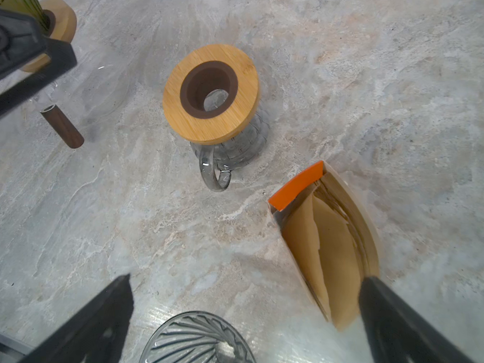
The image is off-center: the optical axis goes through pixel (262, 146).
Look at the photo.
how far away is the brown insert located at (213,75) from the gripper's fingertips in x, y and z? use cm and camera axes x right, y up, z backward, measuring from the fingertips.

(-3.4, 12.4, -15.7)

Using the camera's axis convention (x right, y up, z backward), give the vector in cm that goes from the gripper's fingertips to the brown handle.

(-25.5, 9.8, -22.6)

